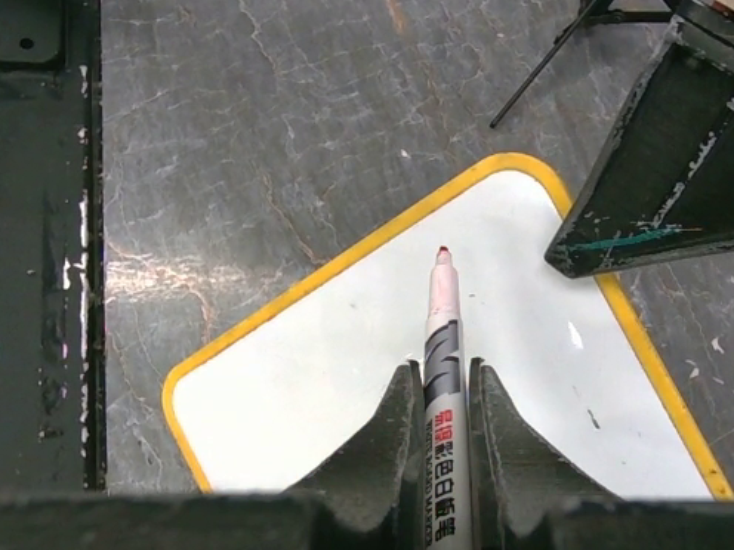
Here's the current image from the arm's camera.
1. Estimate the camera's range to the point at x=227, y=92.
37.4 centimeters
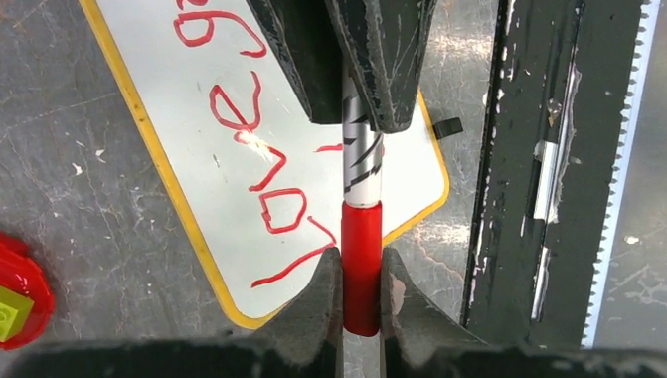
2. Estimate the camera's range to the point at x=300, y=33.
8.7 centimeters
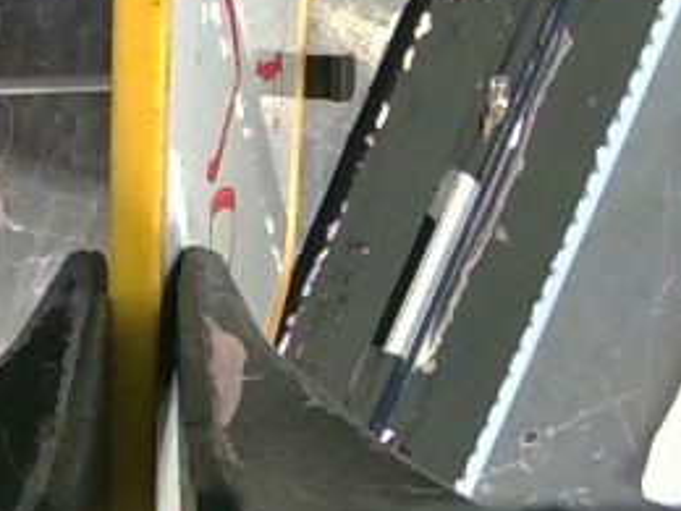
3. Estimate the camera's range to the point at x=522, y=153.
42.6 centimeters
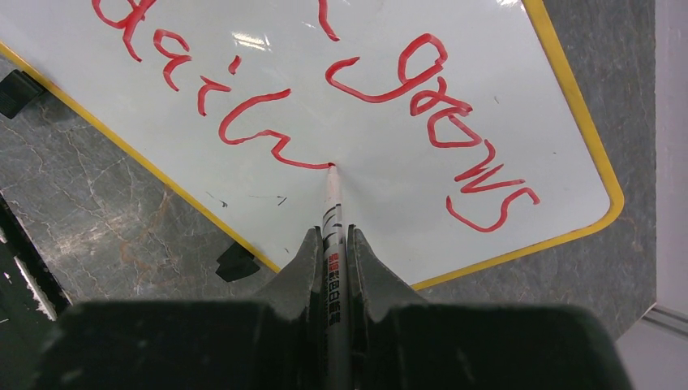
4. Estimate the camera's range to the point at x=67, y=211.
21.5 centimeters
